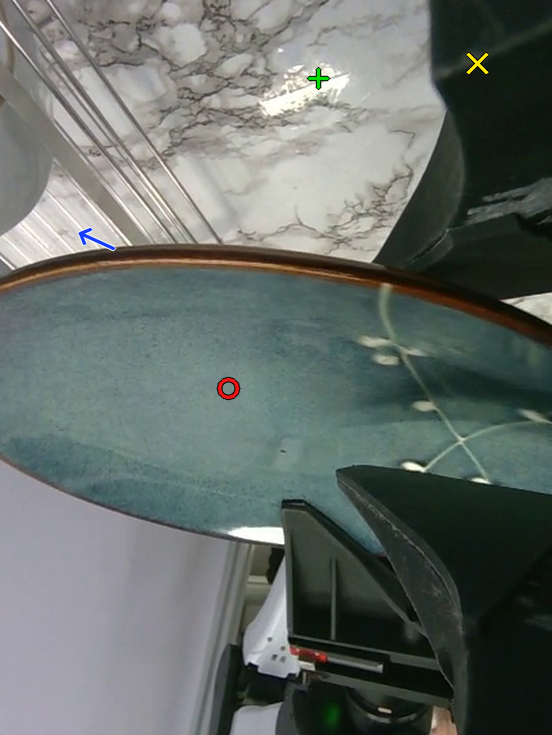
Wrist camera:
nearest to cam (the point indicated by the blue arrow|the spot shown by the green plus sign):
spot shown by the green plus sign
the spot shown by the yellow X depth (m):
0.032
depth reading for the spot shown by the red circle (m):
0.152
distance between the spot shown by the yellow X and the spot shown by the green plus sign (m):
0.326
